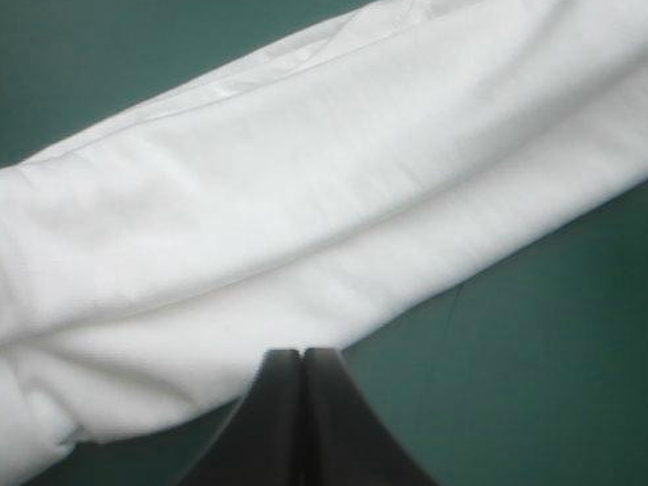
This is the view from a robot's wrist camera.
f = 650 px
Of the point at (x=141, y=468) and the point at (x=327, y=461), the shallower in depth is the point at (x=327, y=461).
The camera is separated from the point at (x=602, y=262) by 29.1 cm.
A straight line from the point at (x=54, y=339) to the point at (x=141, y=468) would be 5.9 cm long.
